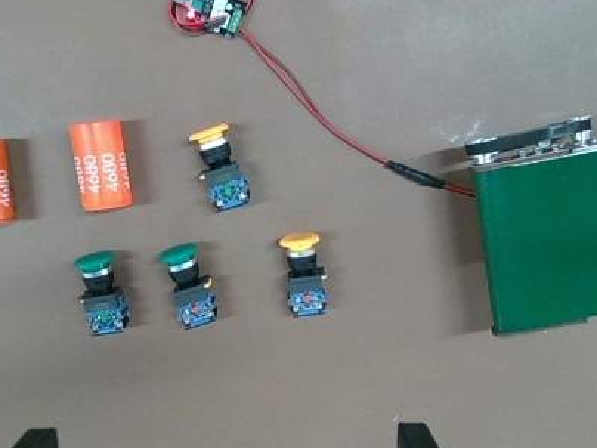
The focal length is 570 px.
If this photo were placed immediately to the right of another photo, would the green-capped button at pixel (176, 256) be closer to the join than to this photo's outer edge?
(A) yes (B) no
A
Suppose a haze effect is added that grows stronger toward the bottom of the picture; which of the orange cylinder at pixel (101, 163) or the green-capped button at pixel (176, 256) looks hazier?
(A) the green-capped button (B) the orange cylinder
A
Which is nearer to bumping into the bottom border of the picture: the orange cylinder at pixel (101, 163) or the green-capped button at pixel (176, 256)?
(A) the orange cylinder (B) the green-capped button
B
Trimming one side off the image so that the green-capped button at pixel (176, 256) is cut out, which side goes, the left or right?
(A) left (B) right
A
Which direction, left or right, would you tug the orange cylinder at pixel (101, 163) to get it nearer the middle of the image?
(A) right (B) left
A
